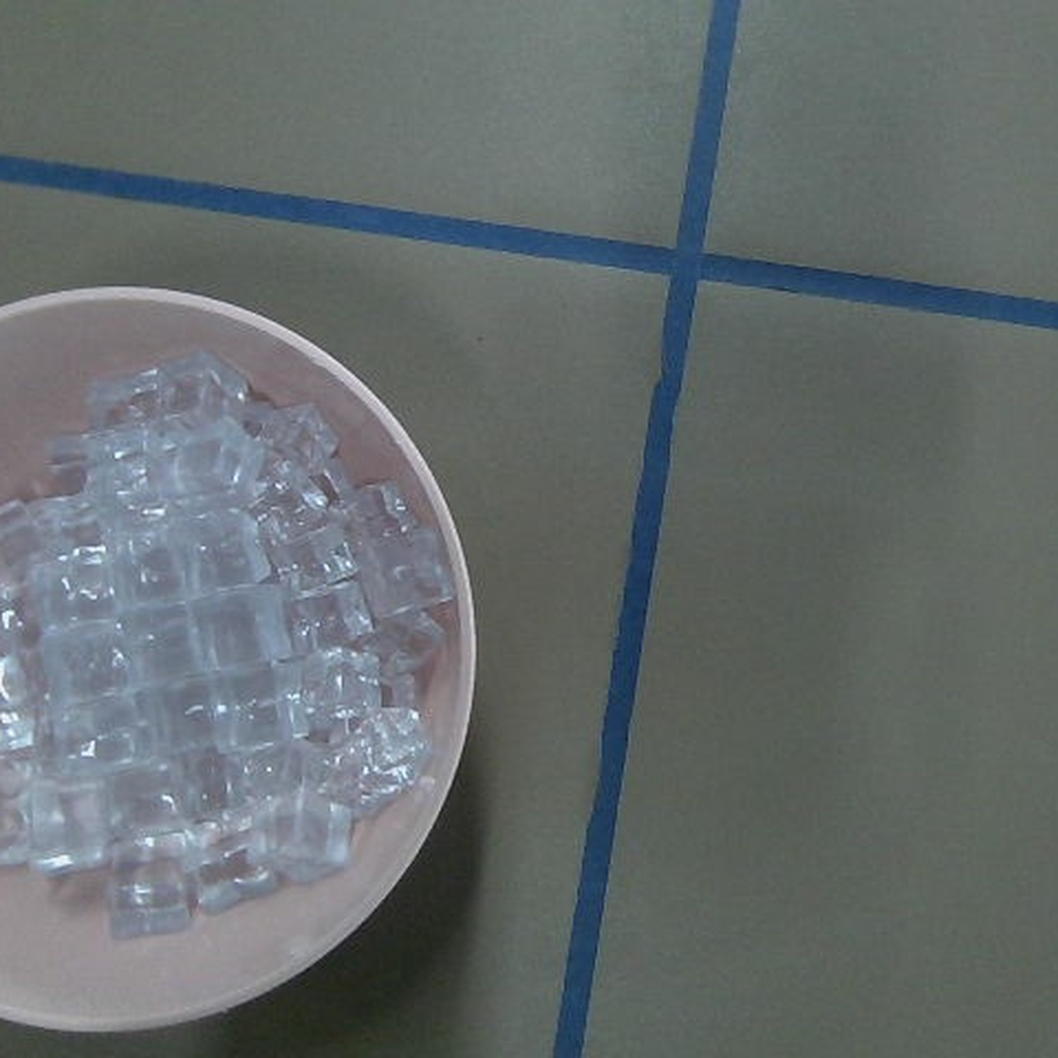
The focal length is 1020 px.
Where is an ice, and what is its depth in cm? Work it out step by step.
Pixel: (150, 882)
Edge pixels: (147, 837), (150, 934)
Apparent size = √((150 - 147)² + (934 - 837)²) = 97 px
Real size ≈ 2.9 cm
Distance from the camera = focal length · real size / apparent size = 1020 · 2.9 / 97 = 30.5 cm
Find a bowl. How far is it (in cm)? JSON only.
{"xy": [14, 942], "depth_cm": 29.8}
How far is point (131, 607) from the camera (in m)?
0.317
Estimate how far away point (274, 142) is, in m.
0.383
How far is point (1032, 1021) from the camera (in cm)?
36.1
